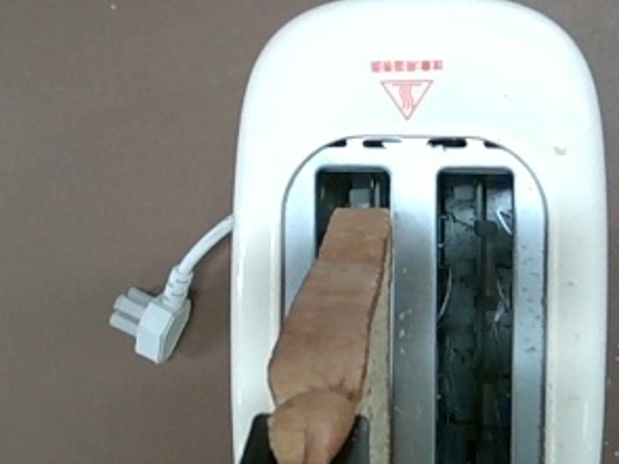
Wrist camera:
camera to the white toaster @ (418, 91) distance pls Its depth is about 26.5 centimetres.
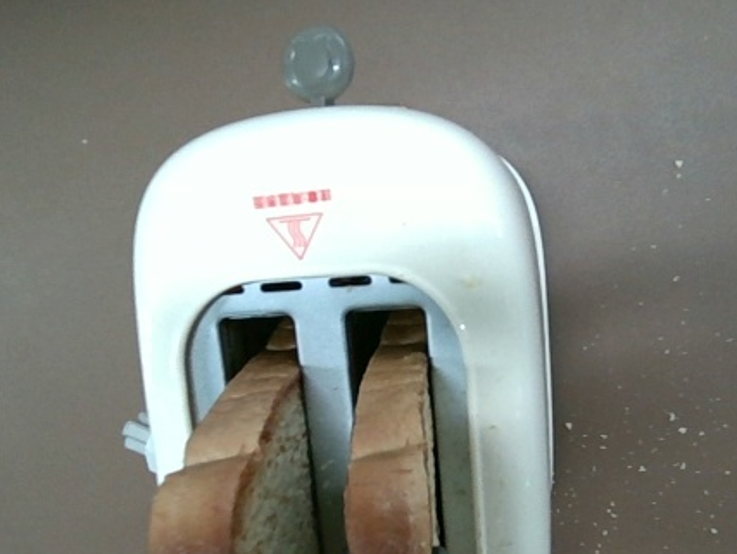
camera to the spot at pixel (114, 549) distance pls Its depth is about 42.1 centimetres.
